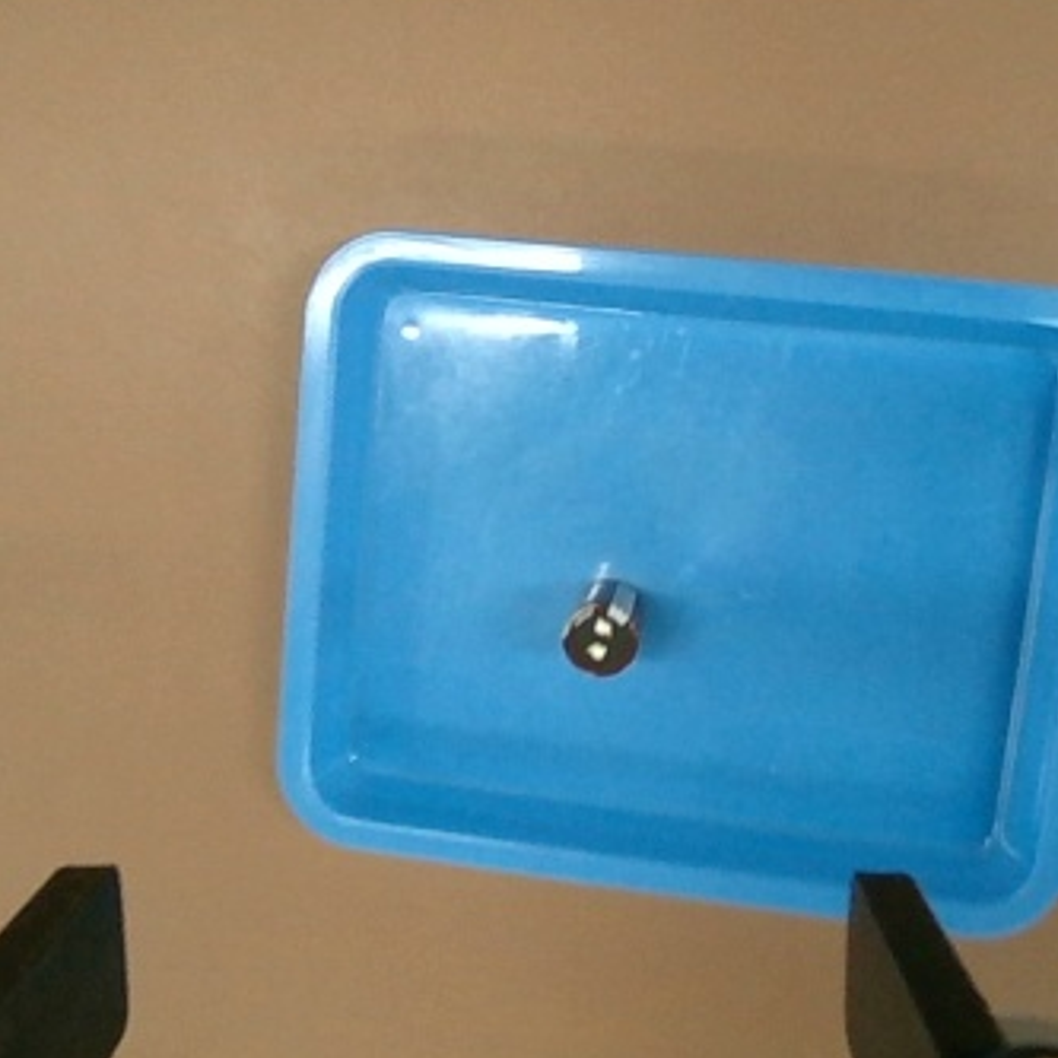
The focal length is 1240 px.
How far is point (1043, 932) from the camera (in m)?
0.532
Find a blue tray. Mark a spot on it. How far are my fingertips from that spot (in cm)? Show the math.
Where the fingertips would meet: pixel (485, 940), depth ~ 16.4 cm
Blue tray: pixel (853, 478), depth ~ 51.6 cm
Forward = object depth - fingertip depth = 51.6 - 16.4 = 35.2 cm
Right of the fingertips ~ 13.2 cm
Down from the fingertips ~ -6.1 cm
Total distance = sqrt(forward**2 + right**2 + down**2) = sqrt(35.2**2 + 13.2**2 + (-6.1)**2) = 38.1 cm
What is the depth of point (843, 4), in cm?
49.2
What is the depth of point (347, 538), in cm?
53.5
